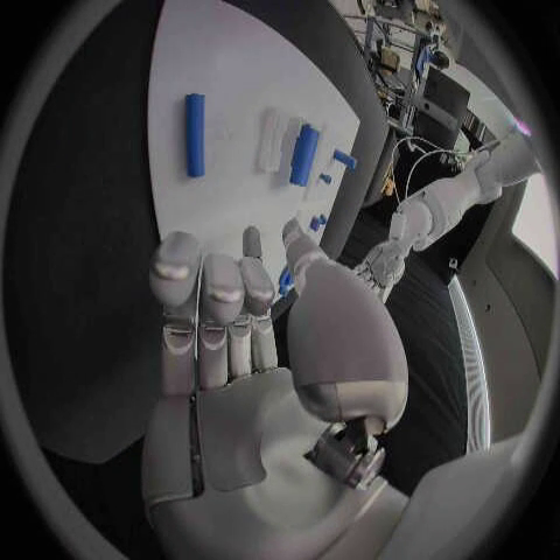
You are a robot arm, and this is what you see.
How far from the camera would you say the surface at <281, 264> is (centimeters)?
32.7
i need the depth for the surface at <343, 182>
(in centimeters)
36.8
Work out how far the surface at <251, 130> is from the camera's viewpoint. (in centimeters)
13.0
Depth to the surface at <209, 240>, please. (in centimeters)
16.6
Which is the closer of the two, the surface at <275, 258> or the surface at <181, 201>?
surface at <181, 201>
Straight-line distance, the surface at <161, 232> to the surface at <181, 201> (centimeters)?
3.0
